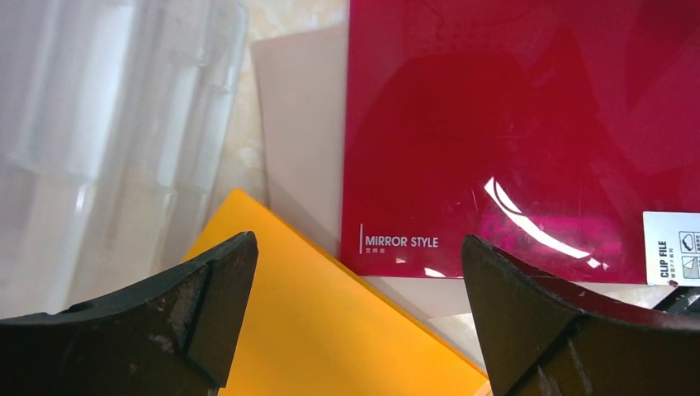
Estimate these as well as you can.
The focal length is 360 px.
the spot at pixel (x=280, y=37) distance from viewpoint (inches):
11.8
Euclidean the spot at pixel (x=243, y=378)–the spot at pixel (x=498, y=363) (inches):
8.4
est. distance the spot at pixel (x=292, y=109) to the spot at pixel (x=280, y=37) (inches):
2.5
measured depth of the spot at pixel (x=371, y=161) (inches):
10.8
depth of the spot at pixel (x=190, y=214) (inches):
10.7
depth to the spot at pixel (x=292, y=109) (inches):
11.5
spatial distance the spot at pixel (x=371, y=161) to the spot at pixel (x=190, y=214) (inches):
5.7
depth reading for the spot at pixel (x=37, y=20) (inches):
4.9
